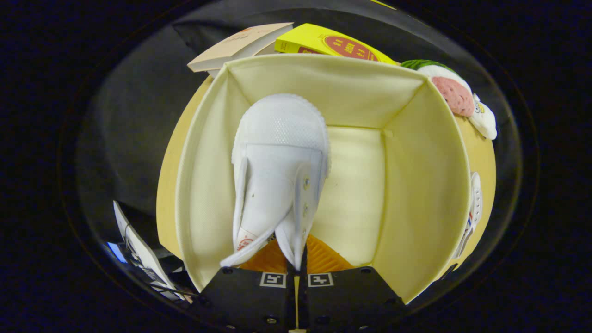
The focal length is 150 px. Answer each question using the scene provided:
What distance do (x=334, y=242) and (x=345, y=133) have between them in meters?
0.198

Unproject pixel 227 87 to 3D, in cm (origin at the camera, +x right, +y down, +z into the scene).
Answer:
(-7.3, -9.3, 11.3)

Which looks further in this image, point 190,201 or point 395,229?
point 395,229

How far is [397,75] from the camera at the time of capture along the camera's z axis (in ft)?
0.285

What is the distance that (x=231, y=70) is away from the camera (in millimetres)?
98

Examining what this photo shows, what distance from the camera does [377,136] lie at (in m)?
0.230

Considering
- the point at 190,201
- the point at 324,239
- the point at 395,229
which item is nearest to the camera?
the point at 190,201

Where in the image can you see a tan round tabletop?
(168, 185)

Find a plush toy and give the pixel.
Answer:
(455, 95)

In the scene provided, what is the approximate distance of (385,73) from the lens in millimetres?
90

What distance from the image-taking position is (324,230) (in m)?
0.203

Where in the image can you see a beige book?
(236, 46)

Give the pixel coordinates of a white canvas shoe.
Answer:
(279, 171)

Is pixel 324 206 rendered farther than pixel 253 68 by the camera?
Yes

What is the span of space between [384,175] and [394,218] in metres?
0.083

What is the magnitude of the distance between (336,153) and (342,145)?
1.9 cm

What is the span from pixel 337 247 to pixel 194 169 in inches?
8.72

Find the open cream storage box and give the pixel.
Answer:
[426,185]

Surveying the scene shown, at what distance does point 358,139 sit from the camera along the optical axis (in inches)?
9.01

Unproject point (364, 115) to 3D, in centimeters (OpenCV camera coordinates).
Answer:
(9.1, -8.8, 18.6)

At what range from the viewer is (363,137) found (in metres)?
0.229

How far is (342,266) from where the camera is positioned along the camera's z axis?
0.236 ft

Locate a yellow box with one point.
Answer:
(333,46)
